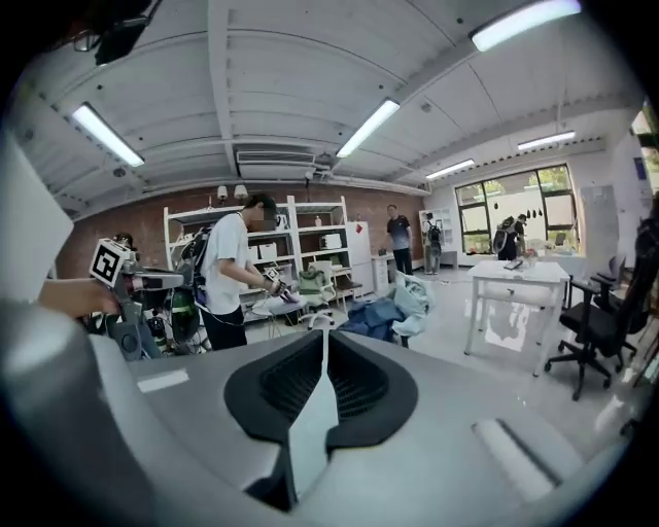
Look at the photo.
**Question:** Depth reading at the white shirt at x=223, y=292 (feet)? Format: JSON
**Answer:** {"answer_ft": 2.7}

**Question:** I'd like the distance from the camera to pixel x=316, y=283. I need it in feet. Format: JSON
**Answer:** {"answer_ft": 7.6}

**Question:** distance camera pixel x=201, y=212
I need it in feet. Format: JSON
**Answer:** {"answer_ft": 6.1}

